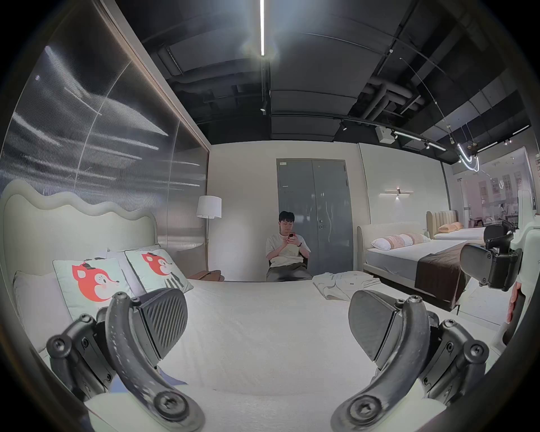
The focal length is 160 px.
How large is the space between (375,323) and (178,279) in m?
1.205

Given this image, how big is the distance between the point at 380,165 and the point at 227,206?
136.28 inches

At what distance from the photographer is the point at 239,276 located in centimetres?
278.9

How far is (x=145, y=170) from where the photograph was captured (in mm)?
1265

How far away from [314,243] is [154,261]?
8.455 ft

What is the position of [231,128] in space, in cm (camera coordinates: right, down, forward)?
(-86.3, -192.1, 311.6)

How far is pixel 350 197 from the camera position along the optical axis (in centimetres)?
295.6

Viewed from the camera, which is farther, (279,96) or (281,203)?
(281,203)

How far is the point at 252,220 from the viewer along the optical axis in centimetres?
290.5

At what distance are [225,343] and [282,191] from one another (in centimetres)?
270.4

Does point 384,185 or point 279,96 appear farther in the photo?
point 384,185

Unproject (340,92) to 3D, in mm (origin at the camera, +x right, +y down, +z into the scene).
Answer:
(996, -1747, 1691)

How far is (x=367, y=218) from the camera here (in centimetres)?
291.1

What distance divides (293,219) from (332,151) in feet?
6.655

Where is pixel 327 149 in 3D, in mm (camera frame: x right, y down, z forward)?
(1203, -1397, 3052)

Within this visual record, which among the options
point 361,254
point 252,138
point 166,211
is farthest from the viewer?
point 252,138

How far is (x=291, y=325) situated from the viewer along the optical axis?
1.988ft

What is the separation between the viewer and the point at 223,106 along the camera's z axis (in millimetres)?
2979

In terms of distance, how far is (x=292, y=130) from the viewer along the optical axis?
277.1cm

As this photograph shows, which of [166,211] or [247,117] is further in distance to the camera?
[247,117]

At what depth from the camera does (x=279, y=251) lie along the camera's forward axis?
1.815 m

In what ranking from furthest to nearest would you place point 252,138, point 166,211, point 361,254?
point 252,138
point 361,254
point 166,211

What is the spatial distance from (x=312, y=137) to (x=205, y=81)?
2.349m
